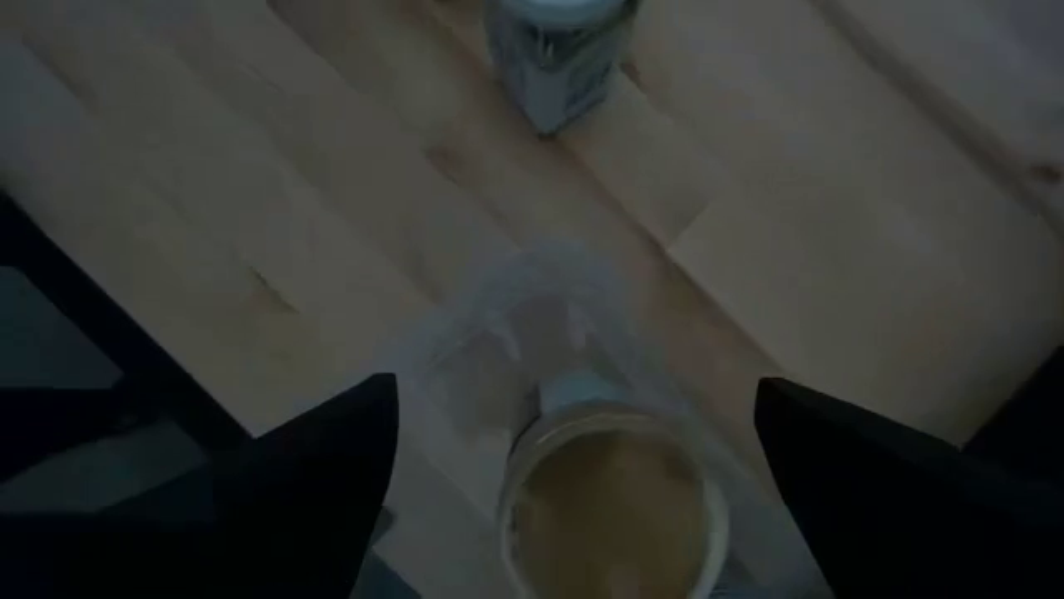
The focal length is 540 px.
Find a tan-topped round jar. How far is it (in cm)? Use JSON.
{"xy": [614, 509], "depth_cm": 13.9}
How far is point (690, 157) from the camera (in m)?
0.250
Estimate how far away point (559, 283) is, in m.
0.250
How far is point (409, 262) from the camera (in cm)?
25.0
